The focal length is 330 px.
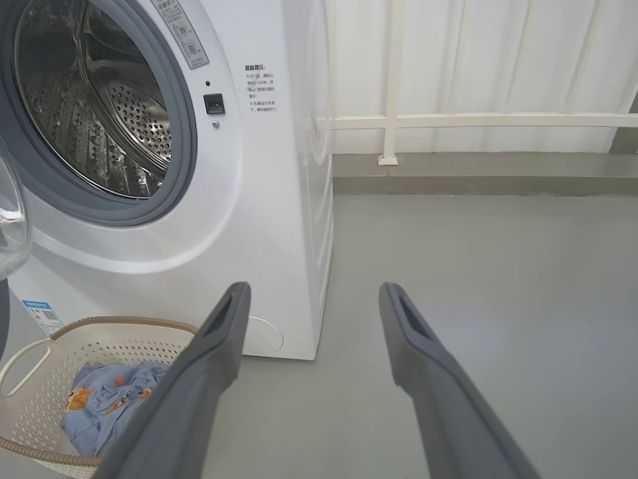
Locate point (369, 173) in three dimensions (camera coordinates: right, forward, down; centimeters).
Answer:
(16.9, 112.1, -22.4)

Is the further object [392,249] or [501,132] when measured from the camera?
[501,132]

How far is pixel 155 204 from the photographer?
0.439 m

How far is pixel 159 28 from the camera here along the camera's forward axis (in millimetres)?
321

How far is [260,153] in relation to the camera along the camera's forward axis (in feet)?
1.206

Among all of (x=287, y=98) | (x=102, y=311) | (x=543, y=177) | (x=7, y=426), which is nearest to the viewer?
(x=287, y=98)

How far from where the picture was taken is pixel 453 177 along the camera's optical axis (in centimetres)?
109.2

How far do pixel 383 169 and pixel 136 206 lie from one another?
85.4 cm

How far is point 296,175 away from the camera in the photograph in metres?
0.379

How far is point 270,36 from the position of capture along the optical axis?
304 millimetres

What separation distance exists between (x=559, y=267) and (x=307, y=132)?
2.366ft

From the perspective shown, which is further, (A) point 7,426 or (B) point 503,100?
(B) point 503,100

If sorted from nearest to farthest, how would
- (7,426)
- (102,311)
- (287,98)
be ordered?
(287,98) < (7,426) < (102,311)

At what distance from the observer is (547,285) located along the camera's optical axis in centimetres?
74.4

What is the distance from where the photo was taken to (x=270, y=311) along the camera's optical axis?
1.677 ft

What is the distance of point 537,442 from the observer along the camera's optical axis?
18.47 inches

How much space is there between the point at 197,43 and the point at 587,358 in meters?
0.766

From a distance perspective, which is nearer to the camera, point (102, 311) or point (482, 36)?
point (102, 311)

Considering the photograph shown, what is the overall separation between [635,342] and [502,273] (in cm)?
26.2

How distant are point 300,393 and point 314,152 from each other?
391mm

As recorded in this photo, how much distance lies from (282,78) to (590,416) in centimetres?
64.2

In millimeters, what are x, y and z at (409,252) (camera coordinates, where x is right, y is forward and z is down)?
(235, 869, 34)

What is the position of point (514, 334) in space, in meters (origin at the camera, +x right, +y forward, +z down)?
(0.369, 0.634, 0.180)
